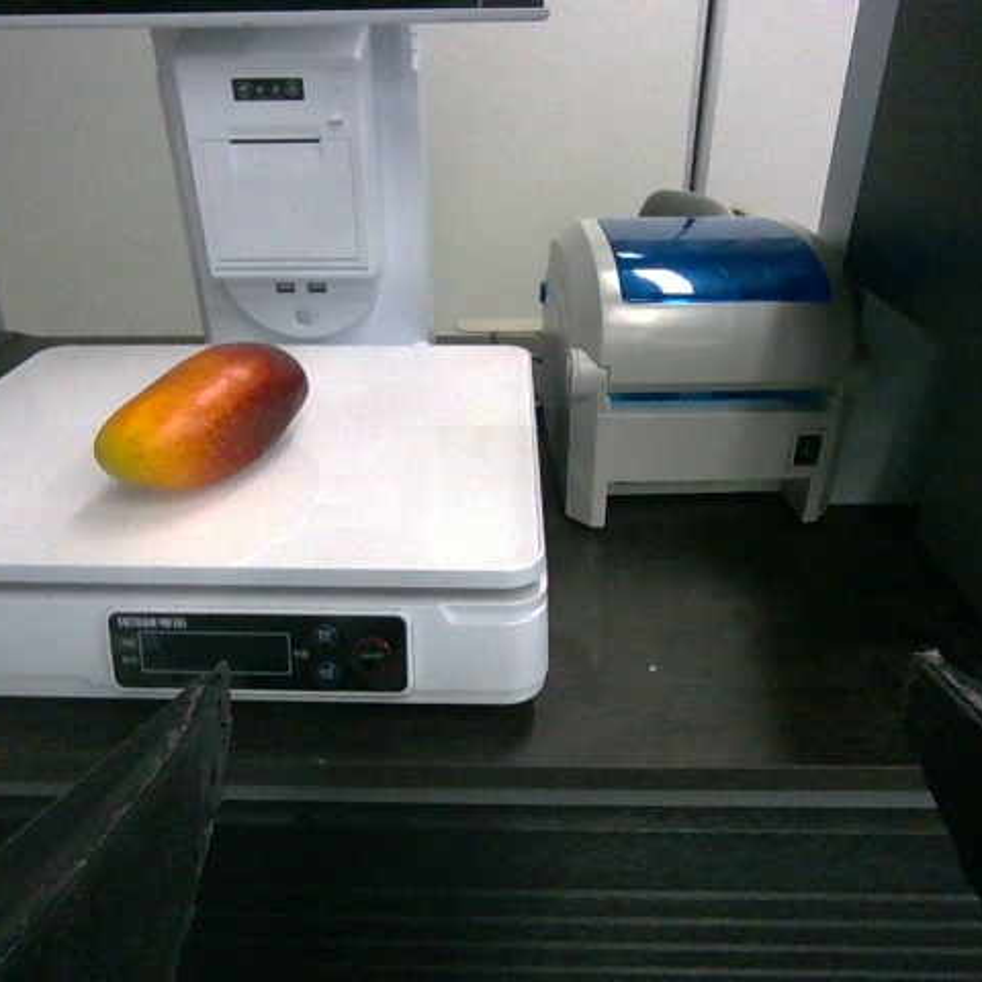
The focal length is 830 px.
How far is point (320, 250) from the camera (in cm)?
60.1
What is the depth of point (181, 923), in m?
0.087
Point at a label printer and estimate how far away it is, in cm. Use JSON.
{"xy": [696, 332], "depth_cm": 48.1}
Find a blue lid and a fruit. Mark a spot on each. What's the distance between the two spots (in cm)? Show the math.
Blue lid: pixel (655, 256), depth ~ 49.7 cm
Fruit: pixel (217, 410), depth ~ 39.1 cm
Offset across the image ~ 25.1 cm
Depth offset = 49.7 - 39.1 = 10.6 cm
Distance = sqrt(offset across the image**2 + depth offset**2) = sqrt(25.1**2 + 10.6**2) = 27.2 cm
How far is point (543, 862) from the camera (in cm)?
39.4
